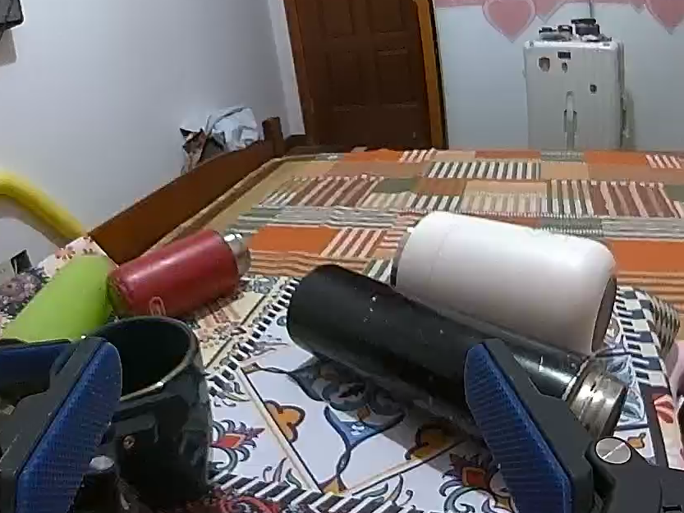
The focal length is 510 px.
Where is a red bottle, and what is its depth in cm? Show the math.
Position in the image: (183, 274)
Opposite edges: (168, 244), (193, 309)
Size in the image = √((193 − 168)² + (309 − 244)²) = 70 px
Physical size ≈ 6.0 cm
Depth = focal length × physical size / size in the image = 510 × 6.0 / 70 = 43.7 cm
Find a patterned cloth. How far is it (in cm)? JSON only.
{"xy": [667, 215], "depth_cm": 80.5}
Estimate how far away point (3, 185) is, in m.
1.307
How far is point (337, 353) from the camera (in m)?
0.294
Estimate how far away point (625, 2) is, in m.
1.604
